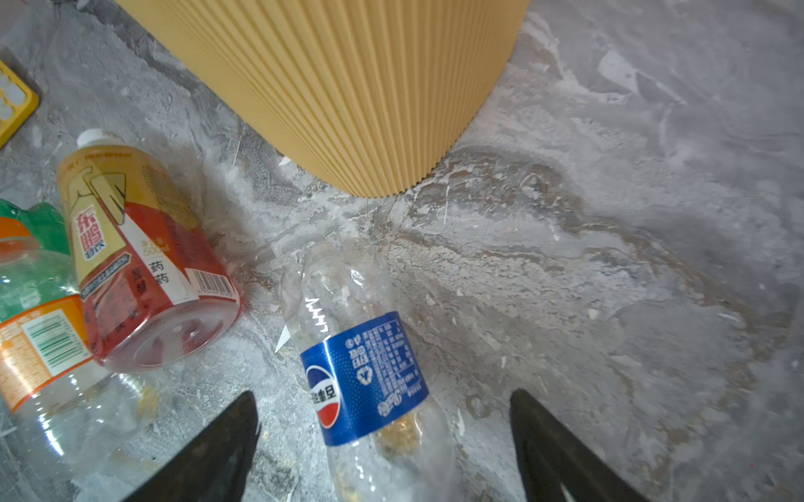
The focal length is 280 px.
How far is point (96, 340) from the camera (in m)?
0.148
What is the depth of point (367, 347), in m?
0.130
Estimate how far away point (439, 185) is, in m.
0.202
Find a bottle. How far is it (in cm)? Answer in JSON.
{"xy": [381, 415], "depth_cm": 12.1}
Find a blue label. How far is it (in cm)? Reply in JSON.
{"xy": [364, 373], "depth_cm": 12.6}
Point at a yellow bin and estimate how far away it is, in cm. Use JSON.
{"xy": [361, 82], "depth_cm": 10.2}
